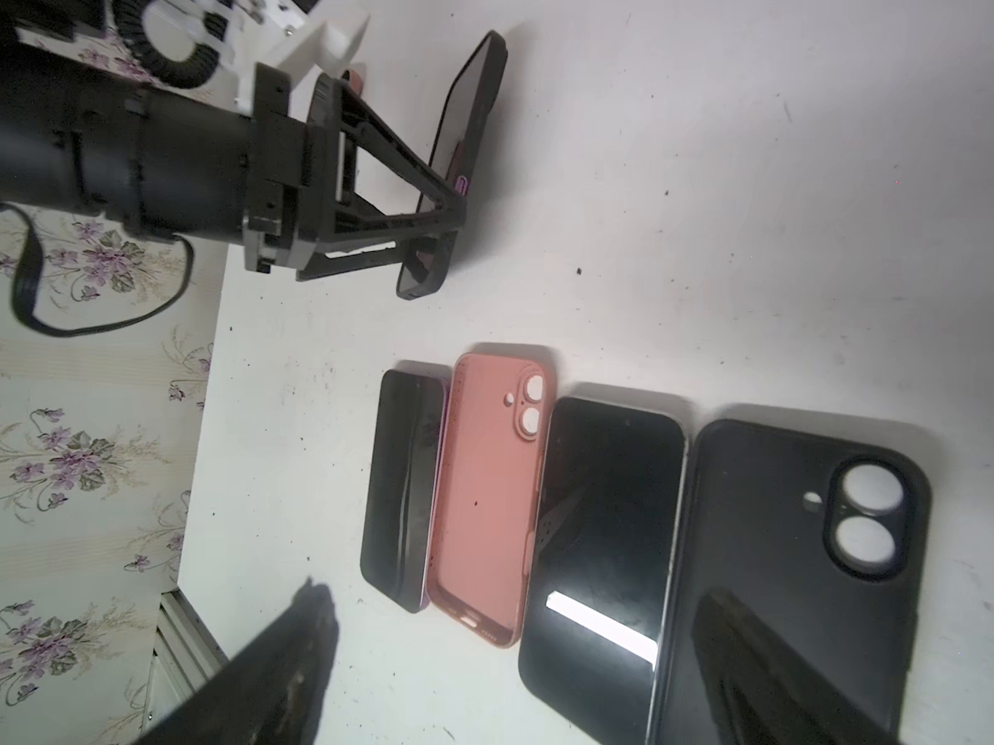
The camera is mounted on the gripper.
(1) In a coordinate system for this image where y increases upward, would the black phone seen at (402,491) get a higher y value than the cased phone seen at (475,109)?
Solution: No.
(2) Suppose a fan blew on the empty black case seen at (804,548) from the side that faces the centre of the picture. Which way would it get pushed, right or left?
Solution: Right.
